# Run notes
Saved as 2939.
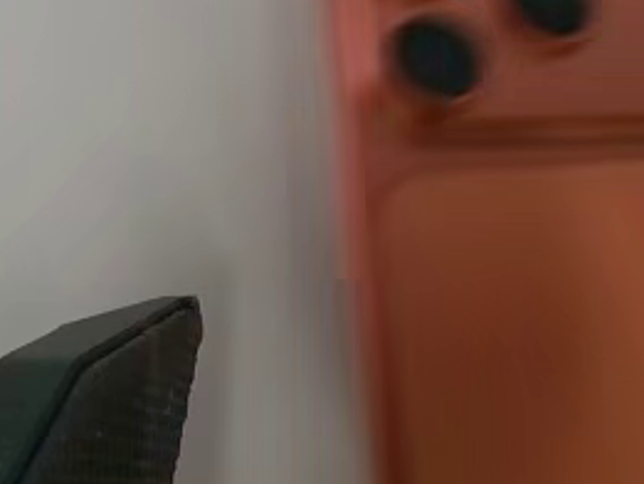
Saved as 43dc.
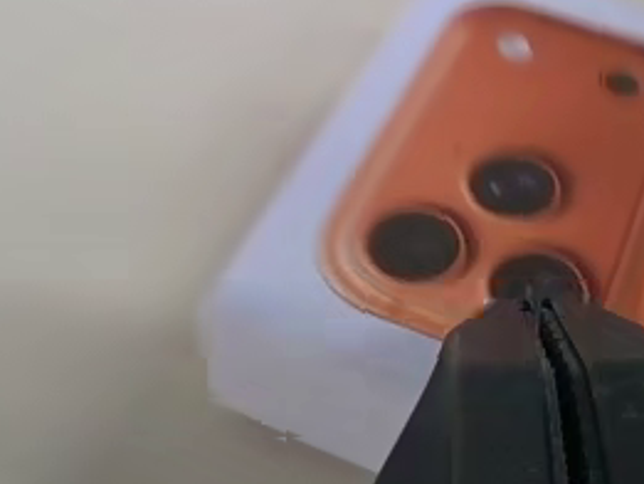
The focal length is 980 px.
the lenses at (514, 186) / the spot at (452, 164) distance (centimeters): 1.0
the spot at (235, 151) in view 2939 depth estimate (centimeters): 13.8
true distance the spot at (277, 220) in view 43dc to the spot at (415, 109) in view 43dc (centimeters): 2.7
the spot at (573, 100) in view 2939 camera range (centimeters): 13.0
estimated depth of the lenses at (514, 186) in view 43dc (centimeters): 13.8
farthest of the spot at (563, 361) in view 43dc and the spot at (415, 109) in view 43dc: spot at (415, 109) in view 43dc
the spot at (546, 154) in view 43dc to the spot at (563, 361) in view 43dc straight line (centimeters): 7.1
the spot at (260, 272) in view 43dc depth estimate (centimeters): 13.7
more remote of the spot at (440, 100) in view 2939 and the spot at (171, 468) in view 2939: spot at (440, 100) in view 2939
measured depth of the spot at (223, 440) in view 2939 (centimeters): 11.8
